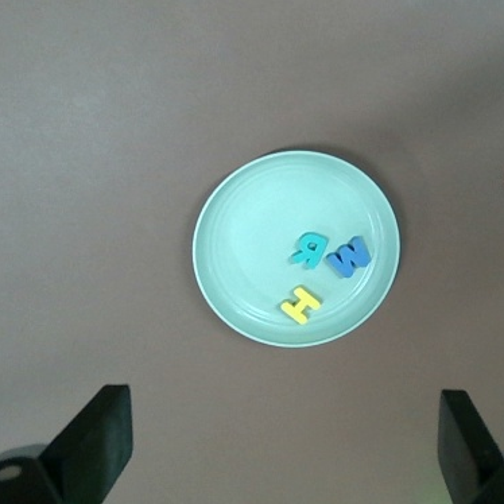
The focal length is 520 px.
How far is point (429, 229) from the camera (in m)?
0.54
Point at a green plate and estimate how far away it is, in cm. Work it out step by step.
Position in the image: (221, 260)
Edges: (193, 249), (400, 249)
Span in the image = 400 - 193 = 207 px
Real span ≈ 20.0 cm
Depth = focal length · real span / span in the image = 520 · 20.0 / 207 = 50.2 cm
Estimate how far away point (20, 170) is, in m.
0.47
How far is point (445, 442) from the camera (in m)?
0.14
